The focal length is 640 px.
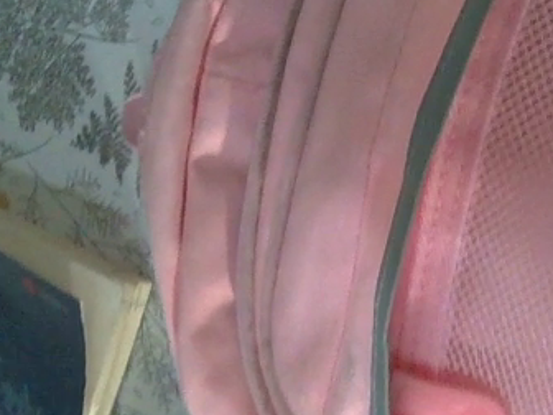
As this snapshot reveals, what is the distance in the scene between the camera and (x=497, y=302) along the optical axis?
145 mm

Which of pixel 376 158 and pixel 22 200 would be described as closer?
pixel 376 158

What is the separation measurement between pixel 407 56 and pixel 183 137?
9.3cm

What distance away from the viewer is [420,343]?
0.154 metres

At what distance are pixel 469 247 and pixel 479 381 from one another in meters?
0.033

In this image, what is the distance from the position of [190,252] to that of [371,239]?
0.265 feet

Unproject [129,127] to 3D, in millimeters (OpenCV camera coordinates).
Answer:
(-69, -37, 314)

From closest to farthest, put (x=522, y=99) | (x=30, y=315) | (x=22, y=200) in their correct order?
(x=522, y=99) < (x=30, y=315) < (x=22, y=200)

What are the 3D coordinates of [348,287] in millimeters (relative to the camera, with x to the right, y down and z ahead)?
(18, 20, 162)

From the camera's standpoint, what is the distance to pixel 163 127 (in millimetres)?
223

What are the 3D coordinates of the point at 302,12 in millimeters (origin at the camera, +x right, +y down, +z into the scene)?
(8, -61, 203)

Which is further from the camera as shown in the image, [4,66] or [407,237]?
[4,66]

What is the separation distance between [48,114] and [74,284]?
0.102 meters

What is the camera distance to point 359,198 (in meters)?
0.160

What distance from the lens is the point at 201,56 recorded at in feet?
0.726

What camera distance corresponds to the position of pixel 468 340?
150 millimetres

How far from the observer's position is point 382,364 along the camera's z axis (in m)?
0.149

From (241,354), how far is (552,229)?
0.384ft

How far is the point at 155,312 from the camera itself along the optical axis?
0.319 meters

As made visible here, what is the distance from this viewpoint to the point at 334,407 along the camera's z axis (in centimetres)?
16.3

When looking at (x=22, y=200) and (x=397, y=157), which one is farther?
(x=22, y=200)

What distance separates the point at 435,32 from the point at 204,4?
0.095 m

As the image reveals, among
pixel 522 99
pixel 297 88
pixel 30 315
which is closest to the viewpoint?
pixel 522 99
